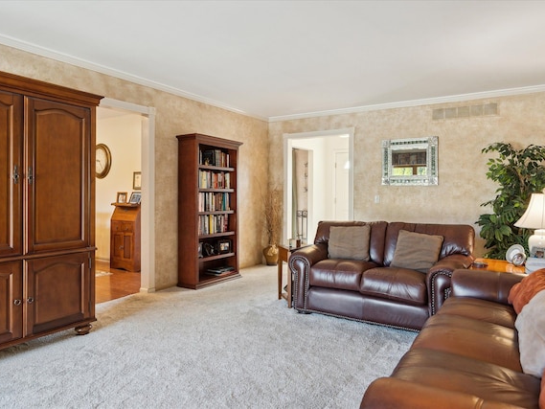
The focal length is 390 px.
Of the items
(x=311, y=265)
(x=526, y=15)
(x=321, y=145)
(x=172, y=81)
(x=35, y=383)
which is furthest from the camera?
(x=321, y=145)

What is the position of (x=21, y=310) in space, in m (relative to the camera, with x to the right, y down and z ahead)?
(-1.83, 0.77, 2.84)

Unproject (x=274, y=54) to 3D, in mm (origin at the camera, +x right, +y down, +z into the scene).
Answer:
(20, -1432, 3685)

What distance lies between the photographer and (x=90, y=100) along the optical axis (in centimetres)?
323

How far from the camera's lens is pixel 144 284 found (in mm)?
4698

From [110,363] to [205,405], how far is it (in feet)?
3.05

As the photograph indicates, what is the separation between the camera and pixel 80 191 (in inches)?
126

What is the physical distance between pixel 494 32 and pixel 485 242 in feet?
9.32

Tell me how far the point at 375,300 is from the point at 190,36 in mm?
2812

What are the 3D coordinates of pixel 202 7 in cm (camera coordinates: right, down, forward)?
(-50, -142, 278)

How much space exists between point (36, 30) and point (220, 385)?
3.13 m

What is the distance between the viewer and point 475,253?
200 inches

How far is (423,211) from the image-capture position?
5.46 metres

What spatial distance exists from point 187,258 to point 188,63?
2.36m

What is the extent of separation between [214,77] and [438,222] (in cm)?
356

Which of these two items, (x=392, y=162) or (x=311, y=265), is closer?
(x=311, y=265)

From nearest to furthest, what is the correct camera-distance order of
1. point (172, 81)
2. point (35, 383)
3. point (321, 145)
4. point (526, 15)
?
1. point (35, 383)
2. point (526, 15)
3. point (172, 81)
4. point (321, 145)

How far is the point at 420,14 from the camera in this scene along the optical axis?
286 cm

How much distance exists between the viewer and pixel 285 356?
2.80 m

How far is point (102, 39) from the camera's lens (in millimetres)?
3382

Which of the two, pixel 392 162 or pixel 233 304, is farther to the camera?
pixel 392 162

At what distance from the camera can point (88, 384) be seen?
239 centimetres

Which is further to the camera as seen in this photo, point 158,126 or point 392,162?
point 392,162
